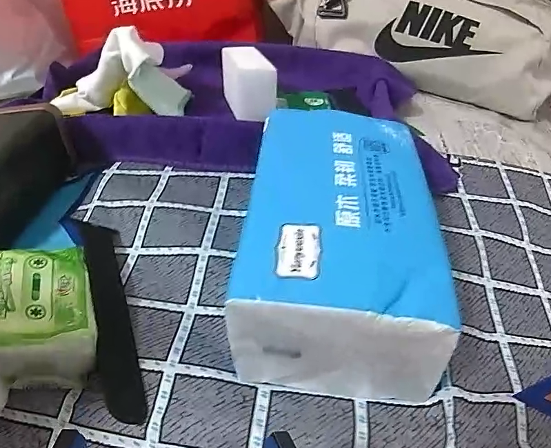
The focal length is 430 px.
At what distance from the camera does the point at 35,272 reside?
18.3 cm

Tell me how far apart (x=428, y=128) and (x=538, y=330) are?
22.3cm

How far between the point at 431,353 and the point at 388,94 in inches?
10.09

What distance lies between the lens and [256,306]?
144 mm

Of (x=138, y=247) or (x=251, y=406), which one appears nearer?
(x=251, y=406)

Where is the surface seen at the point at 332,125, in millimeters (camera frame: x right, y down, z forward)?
(34, -56, 236)

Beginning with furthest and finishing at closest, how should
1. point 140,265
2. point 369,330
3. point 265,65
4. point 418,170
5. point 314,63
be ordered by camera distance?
1. point 314,63
2. point 265,65
3. point 140,265
4. point 418,170
5. point 369,330

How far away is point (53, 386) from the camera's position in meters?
0.164

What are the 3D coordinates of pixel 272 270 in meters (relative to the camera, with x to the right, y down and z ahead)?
(-0.001, 0.017, 0.152)

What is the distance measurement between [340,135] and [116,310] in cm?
15.1

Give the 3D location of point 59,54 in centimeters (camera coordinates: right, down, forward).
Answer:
(-26.3, -24.1, 48.3)

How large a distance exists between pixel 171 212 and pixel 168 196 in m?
0.020

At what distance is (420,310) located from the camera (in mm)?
143

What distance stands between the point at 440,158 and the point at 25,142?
0.290m

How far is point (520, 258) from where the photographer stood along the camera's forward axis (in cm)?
24.8

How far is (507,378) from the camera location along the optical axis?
0.580 ft

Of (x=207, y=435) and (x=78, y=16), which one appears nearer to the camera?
(x=207, y=435)

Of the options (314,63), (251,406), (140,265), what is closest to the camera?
(251,406)

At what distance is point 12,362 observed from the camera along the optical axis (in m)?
0.149

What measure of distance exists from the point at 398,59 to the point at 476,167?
0.571 feet

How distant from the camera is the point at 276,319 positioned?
0.147 meters

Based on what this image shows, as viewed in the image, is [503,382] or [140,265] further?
[140,265]

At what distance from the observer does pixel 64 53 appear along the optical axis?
1.609 feet
